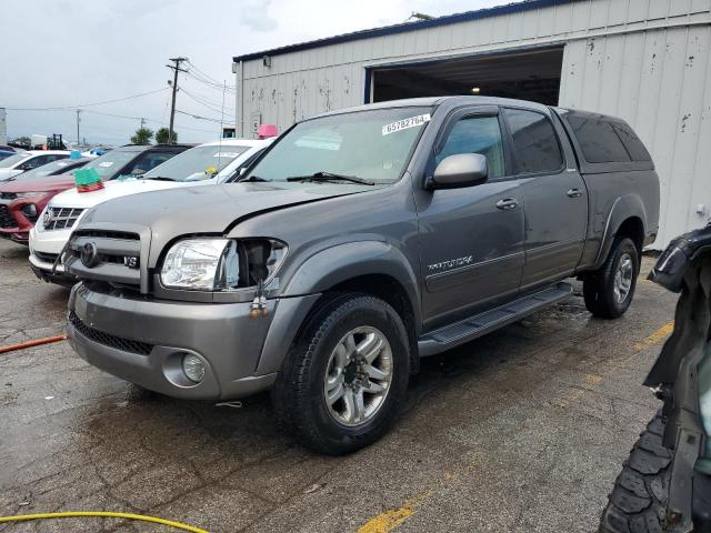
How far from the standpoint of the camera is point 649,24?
8.72 metres

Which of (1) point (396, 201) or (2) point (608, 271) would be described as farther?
(2) point (608, 271)

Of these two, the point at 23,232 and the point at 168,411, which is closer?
the point at 168,411

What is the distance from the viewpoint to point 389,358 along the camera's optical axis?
2.91m

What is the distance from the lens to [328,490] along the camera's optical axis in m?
2.52

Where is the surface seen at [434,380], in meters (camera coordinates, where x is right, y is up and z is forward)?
(0.55, -0.79, 3.86)

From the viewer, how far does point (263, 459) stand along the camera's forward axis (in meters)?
2.80

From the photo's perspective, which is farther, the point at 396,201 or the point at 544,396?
the point at 544,396

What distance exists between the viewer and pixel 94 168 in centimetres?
831

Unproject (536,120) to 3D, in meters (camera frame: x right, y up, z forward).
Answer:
(1.40, 1.14, 4.34)

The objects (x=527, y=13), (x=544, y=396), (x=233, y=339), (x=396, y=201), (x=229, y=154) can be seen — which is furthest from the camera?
(x=527, y=13)

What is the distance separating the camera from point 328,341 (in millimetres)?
2582

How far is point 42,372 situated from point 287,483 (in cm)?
232

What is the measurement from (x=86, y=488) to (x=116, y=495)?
0.17 m

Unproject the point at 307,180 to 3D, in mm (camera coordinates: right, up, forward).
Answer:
(-296, 527, 3414)

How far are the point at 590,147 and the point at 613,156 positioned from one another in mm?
424

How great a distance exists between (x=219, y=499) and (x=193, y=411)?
0.95 m

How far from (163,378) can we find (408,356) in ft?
4.13

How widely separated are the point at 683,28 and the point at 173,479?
9.40 metres

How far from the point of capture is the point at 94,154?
483 inches

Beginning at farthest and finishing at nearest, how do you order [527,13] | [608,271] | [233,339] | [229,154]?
[527,13]
[229,154]
[608,271]
[233,339]

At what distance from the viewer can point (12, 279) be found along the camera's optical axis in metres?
6.82

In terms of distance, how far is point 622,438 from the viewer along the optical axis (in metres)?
3.04
